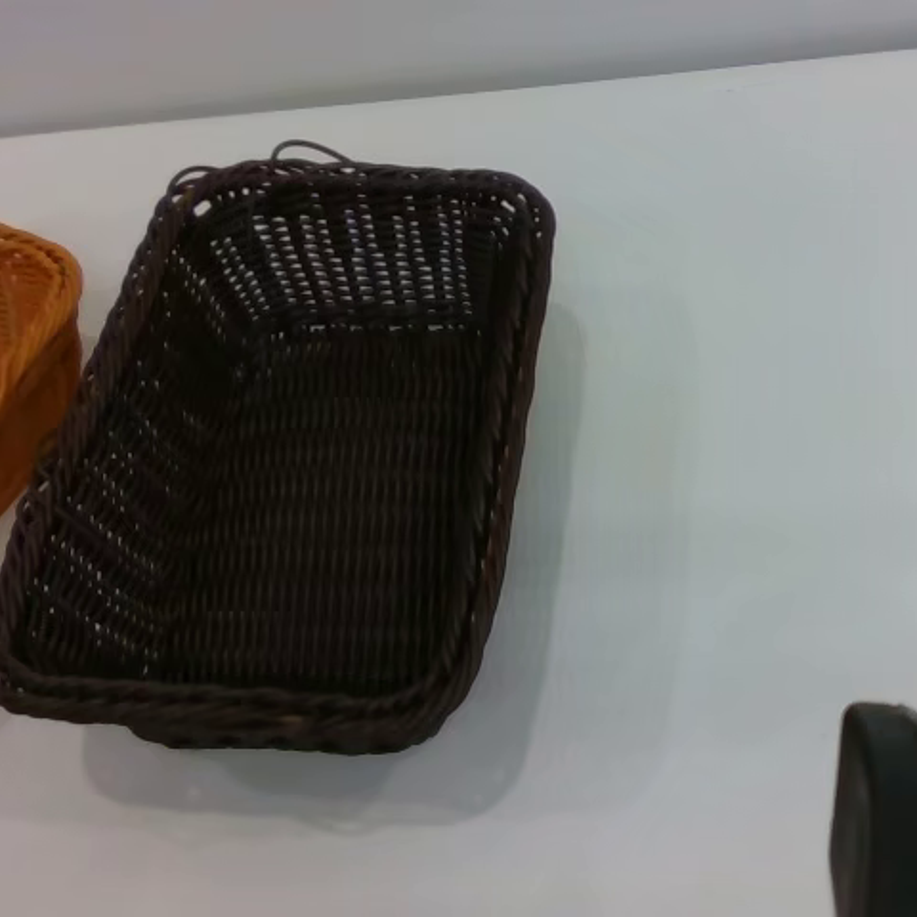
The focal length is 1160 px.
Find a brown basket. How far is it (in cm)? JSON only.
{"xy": [256, 558], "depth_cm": 55.4}
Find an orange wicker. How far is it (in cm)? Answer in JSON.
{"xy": [23, 281], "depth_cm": 63.2}
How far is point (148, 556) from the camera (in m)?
0.542
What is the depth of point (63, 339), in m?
0.596
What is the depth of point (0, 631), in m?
0.462
